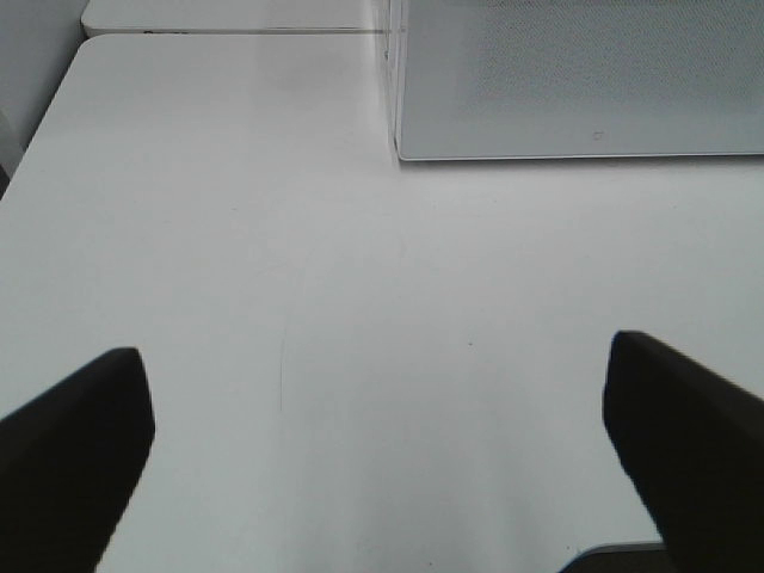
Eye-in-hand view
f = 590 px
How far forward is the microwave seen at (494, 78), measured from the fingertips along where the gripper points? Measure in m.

Close to 0.367 m.

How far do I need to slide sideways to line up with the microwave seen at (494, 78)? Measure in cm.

It comes to 9.3 cm right.

